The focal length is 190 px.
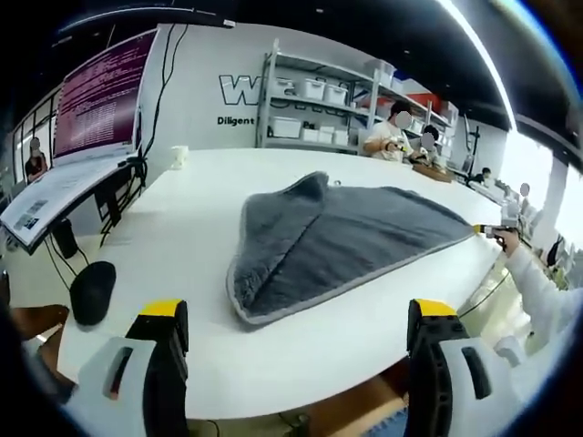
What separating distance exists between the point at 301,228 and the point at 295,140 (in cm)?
235.6

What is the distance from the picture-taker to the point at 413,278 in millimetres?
240

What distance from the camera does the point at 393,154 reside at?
1568mm

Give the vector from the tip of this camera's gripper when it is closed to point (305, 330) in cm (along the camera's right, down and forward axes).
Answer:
(1.3, 5.9, 4.0)

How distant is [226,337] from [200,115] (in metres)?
2.813

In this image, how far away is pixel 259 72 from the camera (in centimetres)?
214.3

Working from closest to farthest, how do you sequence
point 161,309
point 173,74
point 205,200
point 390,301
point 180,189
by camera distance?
point 161,309 → point 390,301 → point 205,200 → point 180,189 → point 173,74

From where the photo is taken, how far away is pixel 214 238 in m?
0.279

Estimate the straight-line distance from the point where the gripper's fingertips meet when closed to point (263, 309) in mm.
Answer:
71

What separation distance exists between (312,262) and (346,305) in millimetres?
74

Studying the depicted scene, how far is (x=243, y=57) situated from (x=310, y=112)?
1.363m

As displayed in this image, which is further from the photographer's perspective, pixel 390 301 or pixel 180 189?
pixel 180 189

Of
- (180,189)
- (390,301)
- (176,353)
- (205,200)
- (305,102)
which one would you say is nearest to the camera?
(176,353)

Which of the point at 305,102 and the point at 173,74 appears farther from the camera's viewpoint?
the point at 305,102

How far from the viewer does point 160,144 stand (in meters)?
2.065

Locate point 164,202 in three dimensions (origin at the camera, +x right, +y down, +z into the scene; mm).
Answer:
(-298, -35, 366)

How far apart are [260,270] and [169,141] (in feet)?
9.180

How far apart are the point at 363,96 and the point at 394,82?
2.228ft

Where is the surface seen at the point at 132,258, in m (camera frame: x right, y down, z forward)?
(-0.238, 0.059, 0.202)

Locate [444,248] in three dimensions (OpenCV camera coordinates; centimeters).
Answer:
(32.1, 6.5, 31.9)

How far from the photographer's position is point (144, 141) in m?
1.859

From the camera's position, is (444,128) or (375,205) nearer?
(375,205)

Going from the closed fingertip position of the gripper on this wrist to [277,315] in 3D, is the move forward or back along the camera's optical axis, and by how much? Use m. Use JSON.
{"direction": "forward", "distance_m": 0.048}

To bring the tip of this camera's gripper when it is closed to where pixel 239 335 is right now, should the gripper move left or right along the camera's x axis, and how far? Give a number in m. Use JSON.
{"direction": "left", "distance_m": 0.050}

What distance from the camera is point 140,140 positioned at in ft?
5.900

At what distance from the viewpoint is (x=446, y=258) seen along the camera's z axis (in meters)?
0.289

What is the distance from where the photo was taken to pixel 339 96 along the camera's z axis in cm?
212.0
